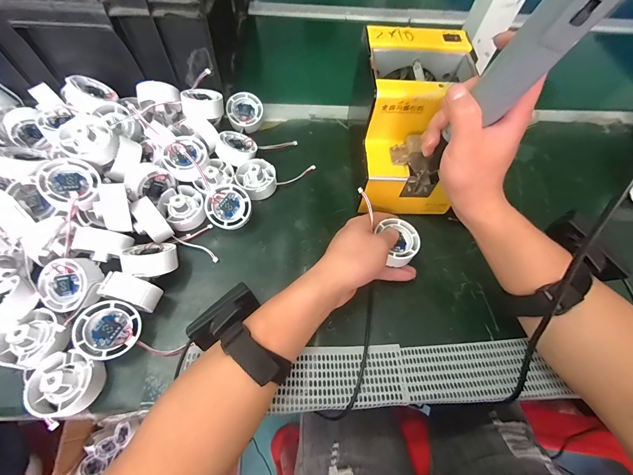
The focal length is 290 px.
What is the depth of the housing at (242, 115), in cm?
45.4
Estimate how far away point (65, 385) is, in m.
0.256
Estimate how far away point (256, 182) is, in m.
0.387
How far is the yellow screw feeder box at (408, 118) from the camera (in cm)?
37.1
